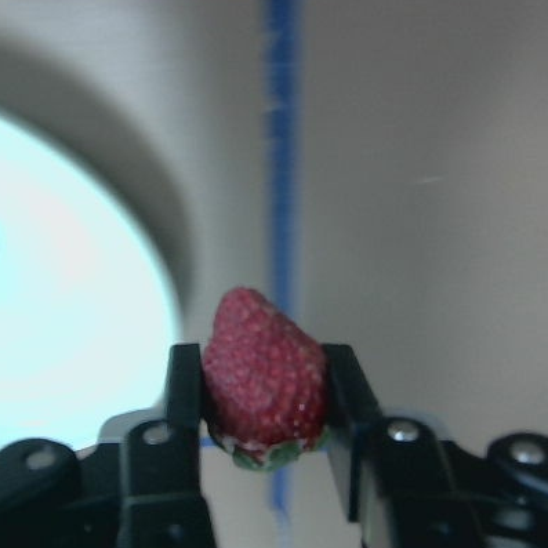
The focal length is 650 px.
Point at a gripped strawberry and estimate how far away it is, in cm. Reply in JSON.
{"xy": [265, 367], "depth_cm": 12.6}
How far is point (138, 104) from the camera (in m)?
0.206
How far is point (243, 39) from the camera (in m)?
0.191
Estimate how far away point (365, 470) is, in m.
0.111
